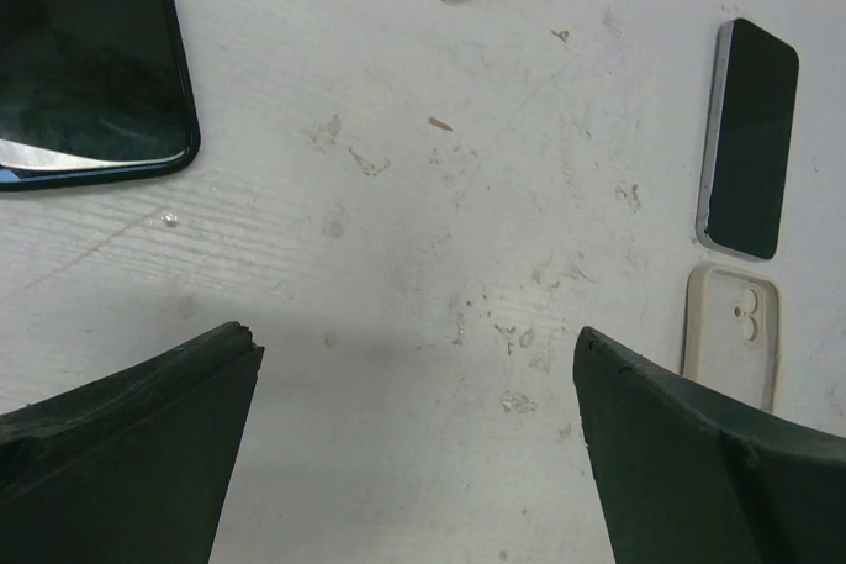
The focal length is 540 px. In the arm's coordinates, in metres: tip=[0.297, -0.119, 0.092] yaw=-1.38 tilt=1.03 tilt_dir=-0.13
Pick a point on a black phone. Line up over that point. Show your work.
Black phone: pixel (48, 51)
Spot straight below the gripper: (325, 325)
Gap right in the picture: about -0.100 m
Gap up in the picture: about 0.091 m
Picture right, in the arm's axes = (cos(yaw), sin(yaw)) = (cos(-1.38), sin(-1.38)) = (0.190, -0.982)
Picture up, in the arm's axes = (-sin(yaw), cos(yaw)) = (0.982, 0.190)
Move = gap right * picture right + gap up * picture up = -0.100 * (0.190, -0.982) + 0.091 * (0.982, 0.190) = (0.070, 0.115) m
New position = tip + move = (0.297, -0.119) + (0.070, 0.115) = (0.367, -0.004) m
Length of the move = sqrt(0.070^2 + 0.115^2) = 0.135 m
Lined up to begin with (within 0.02 m)? 0.135 >= 0.02, so no
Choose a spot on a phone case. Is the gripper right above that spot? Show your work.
Phone case: pixel (730, 363)
Spot straight below the gripper: (325, 325)
Gap right in the picture: about 0.258 m
Gap up in the picture: about -0.024 m
Picture right, in the arm's axes = (cos(yaw), sin(yaw)) = (cos(-1.38), sin(-1.38)) = (0.190, -0.982)
Picture up, in the arm's axes = (-sin(yaw), cos(yaw)) = (0.982, 0.190)
Move = gap right * picture right + gap up * picture up = 0.258 * (0.190, -0.982) + (-0.024) * (0.982, 0.190) = (0.025, -0.258) m
New position = tip + move = (0.297, -0.119) + (0.025, -0.258) = (0.322, -0.377) m
Length of the move = sqrt(0.025^2 + (-0.258)^2) = 0.259 m
Lined up (within 0.02 m)? 0.259 >= 0.02, so no
